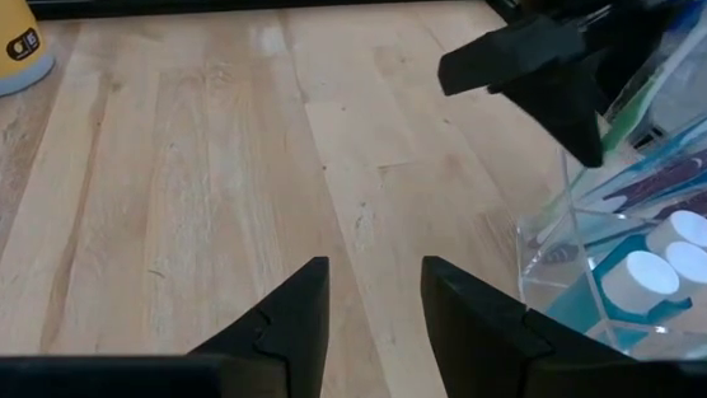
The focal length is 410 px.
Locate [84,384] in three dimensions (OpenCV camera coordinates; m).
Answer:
(-0.023, 0.016, 0.034)

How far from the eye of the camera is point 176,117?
37.9 centimetres

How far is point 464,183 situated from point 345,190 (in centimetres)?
10.3

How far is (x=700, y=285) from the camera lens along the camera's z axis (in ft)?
0.630

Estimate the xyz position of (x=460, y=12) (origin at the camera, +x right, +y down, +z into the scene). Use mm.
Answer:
(148, -258, 573)

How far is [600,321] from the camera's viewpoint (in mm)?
200

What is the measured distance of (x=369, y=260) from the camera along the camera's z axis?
295 millimetres

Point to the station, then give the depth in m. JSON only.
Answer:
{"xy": [638, 263], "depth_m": 0.193}

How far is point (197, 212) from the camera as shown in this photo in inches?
12.13

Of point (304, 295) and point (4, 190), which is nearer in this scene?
point (304, 295)

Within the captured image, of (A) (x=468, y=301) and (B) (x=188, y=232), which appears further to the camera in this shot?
(B) (x=188, y=232)

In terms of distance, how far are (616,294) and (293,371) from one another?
0.187 meters

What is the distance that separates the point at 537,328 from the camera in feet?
0.223

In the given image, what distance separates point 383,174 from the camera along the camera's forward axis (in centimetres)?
35.3

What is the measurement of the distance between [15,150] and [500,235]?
1.330 feet

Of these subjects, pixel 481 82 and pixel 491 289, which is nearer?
pixel 491 289

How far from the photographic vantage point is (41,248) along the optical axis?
275 millimetres

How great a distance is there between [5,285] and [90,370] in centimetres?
30.5
